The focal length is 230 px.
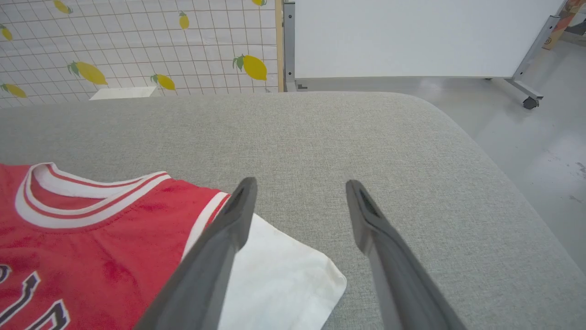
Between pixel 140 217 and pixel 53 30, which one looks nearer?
pixel 140 217

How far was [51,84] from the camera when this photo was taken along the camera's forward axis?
0.812 metres

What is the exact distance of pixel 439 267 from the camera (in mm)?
192

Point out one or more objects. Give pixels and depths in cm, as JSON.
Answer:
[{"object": "lemon-print wall", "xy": [137, 41], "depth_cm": 73.7}, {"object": "grey floor", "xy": [527, 151], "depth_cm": 81.8}, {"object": "wheeled white board", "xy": [411, 36], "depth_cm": 96.2}]

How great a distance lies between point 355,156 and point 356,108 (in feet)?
0.389

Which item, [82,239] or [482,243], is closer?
[82,239]

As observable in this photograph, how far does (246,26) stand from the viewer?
2.419ft

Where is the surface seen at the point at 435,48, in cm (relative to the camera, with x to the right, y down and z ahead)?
(64.3, -52.6, 100.1)

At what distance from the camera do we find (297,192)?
0.233 metres

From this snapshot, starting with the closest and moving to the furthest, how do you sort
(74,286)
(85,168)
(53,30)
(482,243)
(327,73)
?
1. (74,286)
2. (482,243)
3. (85,168)
4. (53,30)
5. (327,73)

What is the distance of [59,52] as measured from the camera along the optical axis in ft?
2.410

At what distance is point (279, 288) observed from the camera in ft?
0.555

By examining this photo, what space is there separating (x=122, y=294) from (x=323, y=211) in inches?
6.80

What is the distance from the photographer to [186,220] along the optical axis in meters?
0.198

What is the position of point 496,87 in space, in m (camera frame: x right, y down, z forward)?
(1.078, -0.409, 1.155)

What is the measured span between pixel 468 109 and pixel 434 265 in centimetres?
112.0

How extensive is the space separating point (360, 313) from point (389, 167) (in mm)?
161

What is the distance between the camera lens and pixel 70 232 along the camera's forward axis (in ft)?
0.628
